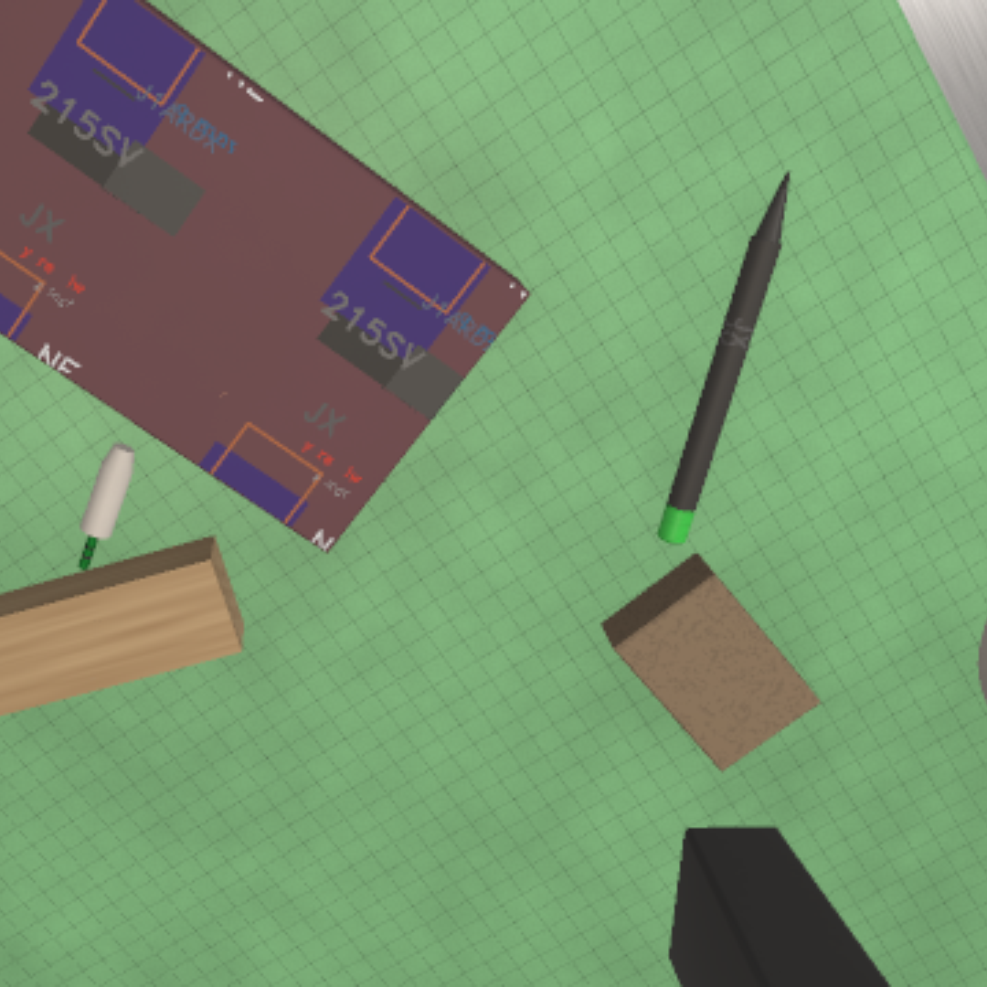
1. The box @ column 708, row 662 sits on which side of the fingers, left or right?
Right
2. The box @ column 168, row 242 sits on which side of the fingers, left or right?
Left
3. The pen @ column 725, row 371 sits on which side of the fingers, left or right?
Right
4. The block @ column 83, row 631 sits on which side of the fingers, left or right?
Left
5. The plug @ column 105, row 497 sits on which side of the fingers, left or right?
Left
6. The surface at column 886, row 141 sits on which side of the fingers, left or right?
Right
